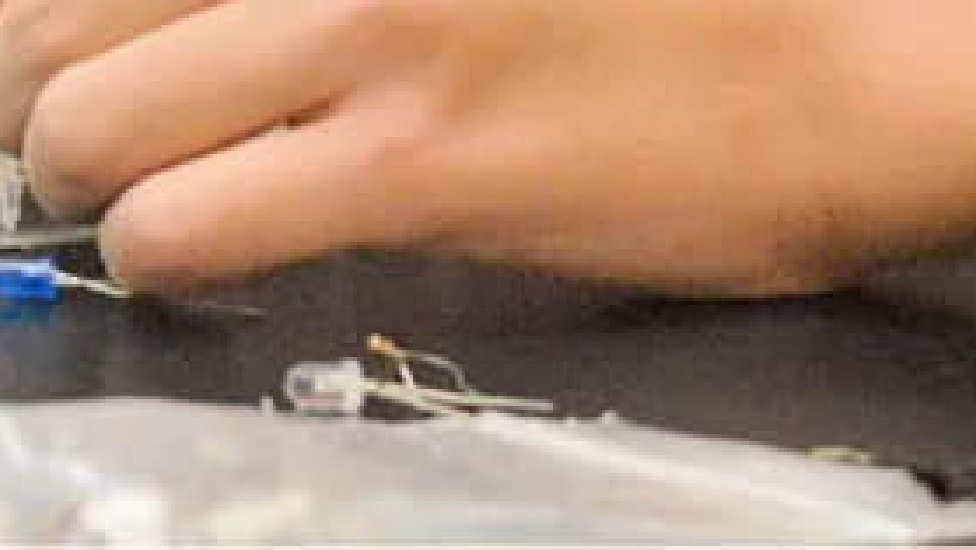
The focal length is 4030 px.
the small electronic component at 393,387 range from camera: 0.465m
